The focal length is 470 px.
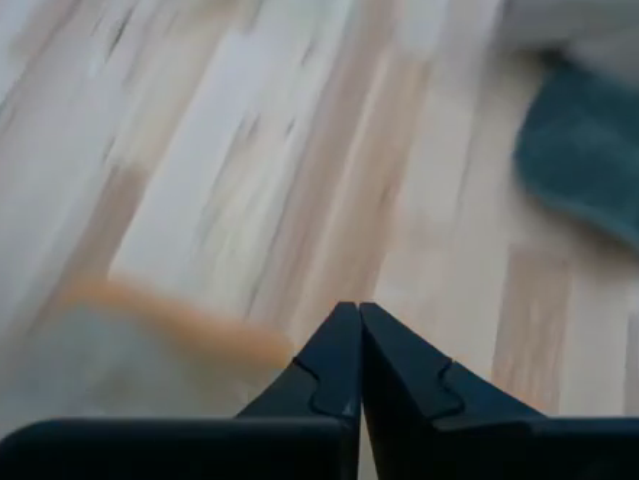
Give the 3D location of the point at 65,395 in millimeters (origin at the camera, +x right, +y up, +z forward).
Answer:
(-154, -94, 283)

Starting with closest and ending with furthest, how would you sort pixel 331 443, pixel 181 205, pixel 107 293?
pixel 331 443 < pixel 107 293 < pixel 181 205

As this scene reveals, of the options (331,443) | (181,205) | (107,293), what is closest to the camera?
(331,443)

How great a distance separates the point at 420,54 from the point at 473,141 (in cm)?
9.3

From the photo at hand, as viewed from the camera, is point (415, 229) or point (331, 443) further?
point (415, 229)

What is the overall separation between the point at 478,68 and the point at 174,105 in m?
0.26

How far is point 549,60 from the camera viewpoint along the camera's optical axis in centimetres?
39.5

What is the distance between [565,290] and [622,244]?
0.06 meters

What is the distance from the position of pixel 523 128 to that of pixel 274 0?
0.788ft

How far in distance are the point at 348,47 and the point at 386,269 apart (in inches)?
7.83

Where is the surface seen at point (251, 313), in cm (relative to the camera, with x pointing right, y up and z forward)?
(-4.5, -4.9, 30.9)

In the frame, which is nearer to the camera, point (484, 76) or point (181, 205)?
point (181, 205)

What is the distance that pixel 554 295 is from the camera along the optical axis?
0.33 metres

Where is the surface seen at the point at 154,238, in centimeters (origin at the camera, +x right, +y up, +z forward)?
(-11.4, 0.1, 32.3)

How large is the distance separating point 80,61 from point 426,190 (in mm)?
292

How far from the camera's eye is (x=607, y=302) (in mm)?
332

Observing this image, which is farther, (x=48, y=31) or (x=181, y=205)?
(x=48, y=31)

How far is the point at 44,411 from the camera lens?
27.9cm

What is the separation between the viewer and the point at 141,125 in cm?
35.5

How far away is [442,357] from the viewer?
0.08 metres

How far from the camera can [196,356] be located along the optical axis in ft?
0.97

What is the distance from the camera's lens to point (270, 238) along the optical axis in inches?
12.98

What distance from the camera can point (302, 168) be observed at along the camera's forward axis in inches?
13.85
